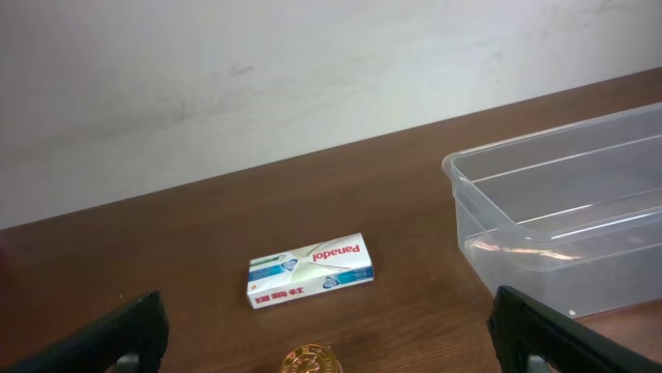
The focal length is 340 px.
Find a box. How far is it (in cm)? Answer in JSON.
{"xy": [318, 268], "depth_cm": 32.7}
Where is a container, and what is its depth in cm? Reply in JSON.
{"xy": [557, 188], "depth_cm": 33.2}
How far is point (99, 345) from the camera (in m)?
0.068
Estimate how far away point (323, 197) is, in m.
0.491
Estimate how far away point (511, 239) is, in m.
0.221
